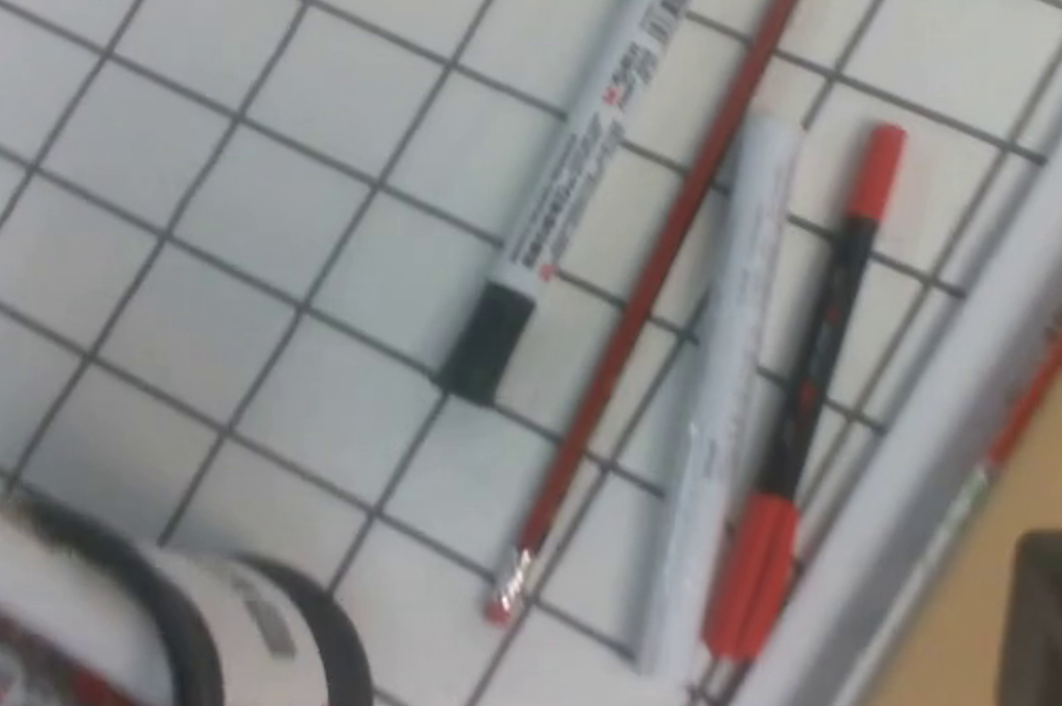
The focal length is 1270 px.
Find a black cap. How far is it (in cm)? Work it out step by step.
Position in the image: (474, 366)
Edges: (461, 396), (513, 291)
Size in pixels = √((513 − 461)² + (396 − 291)²) = 117 px
Real size ≈ 3.1 cm
Distance from the camera = focal length × real size / size in pixels = 1270 × 3.1 / 117 = 33.6 cm
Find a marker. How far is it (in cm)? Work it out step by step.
Position in the image: (591, 135)
Edges: (558, 138), (609, 163)
Size in pixels = √((609 − 558)² + (163 − 138)²) = 57 px
Real size ≈ 1.6 cm
Distance from the camera = focal length × real size / size in pixels = 1270 × 1.6 / 57 = 35.6 cm
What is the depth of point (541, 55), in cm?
34.9
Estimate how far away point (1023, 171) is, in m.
0.32
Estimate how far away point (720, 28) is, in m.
0.34
